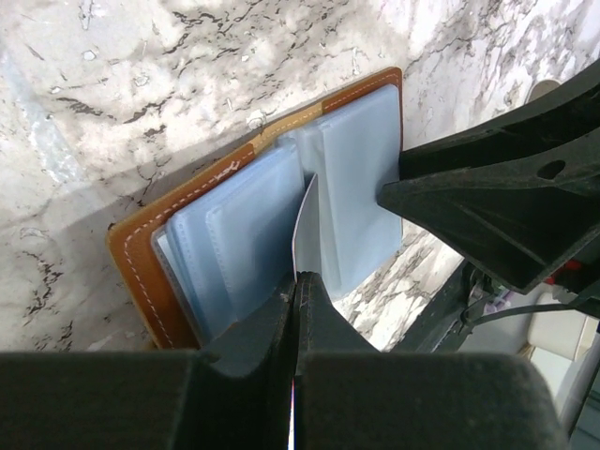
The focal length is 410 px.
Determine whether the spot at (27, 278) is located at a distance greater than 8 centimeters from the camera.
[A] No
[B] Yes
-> [B] Yes
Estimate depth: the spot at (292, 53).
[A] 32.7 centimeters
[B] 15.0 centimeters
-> [B] 15.0 centimeters
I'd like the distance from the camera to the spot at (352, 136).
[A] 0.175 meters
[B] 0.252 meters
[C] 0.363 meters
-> [A] 0.175 meters
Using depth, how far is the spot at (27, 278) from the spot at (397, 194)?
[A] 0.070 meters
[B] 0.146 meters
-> [B] 0.146 meters
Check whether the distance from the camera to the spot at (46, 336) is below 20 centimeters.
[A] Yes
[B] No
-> [A] Yes
